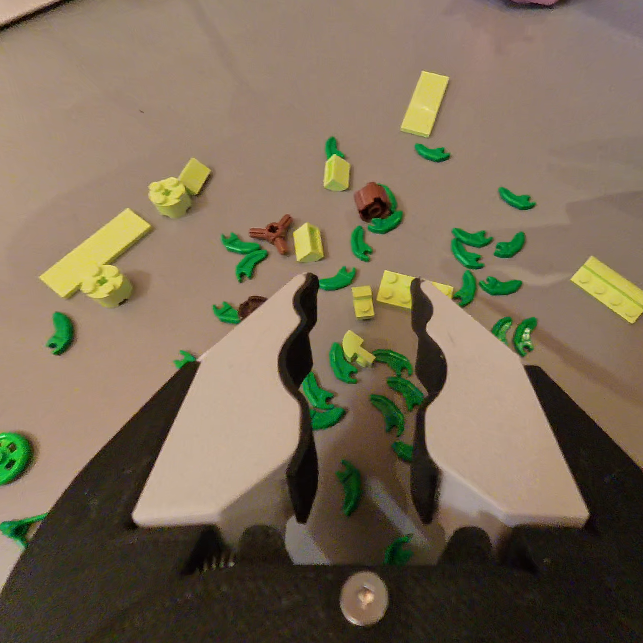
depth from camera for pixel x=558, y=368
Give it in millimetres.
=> 161
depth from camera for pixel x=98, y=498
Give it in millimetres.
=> 71
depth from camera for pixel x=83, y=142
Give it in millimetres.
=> 230
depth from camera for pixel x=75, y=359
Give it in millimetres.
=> 182
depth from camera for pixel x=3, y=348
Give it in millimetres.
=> 187
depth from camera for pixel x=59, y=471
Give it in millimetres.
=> 164
